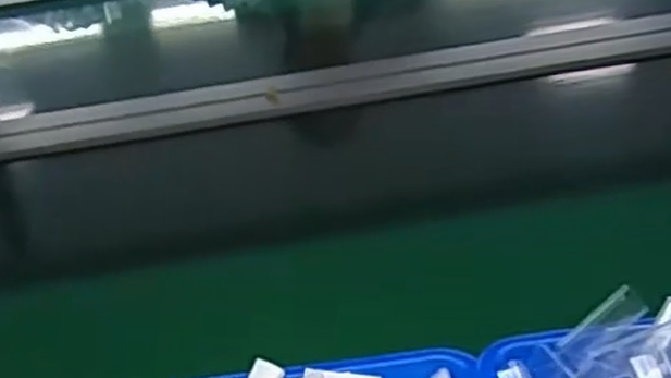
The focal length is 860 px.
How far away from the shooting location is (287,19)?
6.685 ft

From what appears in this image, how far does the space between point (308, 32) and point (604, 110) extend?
70.2 cm

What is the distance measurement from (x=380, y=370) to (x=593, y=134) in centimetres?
158.0

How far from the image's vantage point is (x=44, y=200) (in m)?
1.458

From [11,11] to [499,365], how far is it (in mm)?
1093

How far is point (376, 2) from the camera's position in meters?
2.017

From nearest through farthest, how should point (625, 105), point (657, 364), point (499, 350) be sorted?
point (657, 364)
point (499, 350)
point (625, 105)

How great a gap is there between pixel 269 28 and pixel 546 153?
0.712m

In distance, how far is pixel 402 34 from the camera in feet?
6.811

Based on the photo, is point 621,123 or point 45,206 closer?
point 45,206

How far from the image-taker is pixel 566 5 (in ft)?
7.174

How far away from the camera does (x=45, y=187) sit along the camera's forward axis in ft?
4.718

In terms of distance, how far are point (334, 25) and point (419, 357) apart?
157.4 cm

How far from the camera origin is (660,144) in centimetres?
199.7

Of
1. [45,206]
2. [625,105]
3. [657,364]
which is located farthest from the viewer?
[625,105]

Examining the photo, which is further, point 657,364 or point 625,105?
point 625,105

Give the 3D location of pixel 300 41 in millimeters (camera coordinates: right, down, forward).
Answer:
(-85, -359, 2078)

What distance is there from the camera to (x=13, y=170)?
4.624 ft

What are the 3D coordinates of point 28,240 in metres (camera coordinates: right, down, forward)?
(-0.551, 0.092, 1.512)

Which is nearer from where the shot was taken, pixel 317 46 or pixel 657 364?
pixel 657 364

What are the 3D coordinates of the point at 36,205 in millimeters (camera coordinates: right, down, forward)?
(-521, 29, 1463)

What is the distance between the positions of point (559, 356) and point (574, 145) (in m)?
1.559

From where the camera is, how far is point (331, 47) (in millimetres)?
2070
